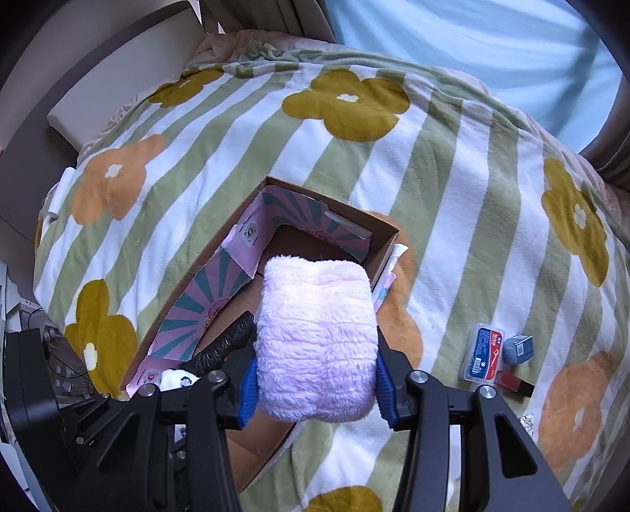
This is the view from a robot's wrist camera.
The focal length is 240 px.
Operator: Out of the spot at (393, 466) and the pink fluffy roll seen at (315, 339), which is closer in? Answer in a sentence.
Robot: Between the spot at (393, 466) and the pink fluffy roll seen at (315, 339), the lens is nearest to the pink fluffy roll seen at (315, 339).
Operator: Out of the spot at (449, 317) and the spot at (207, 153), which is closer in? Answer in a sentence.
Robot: Between the spot at (449, 317) and the spot at (207, 153), the lens is nearest to the spot at (449, 317).
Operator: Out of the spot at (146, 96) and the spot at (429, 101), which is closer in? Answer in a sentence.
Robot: Between the spot at (146, 96) and the spot at (429, 101), the lens is nearest to the spot at (429, 101).
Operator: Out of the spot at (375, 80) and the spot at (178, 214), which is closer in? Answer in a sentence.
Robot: Between the spot at (375, 80) and the spot at (178, 214), the lens is nearest to the spot at (178, 214).
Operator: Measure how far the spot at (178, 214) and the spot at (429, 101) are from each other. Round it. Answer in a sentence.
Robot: Between the spot at (178, 214) and the spot at (429, 101), the distance is 21 inches.
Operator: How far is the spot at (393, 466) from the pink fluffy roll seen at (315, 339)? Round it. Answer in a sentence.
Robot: In the real scene, the spot at (393, 466) and the pink fluffy roll seen at (315, 339) are separated by 11 inches, point to point.
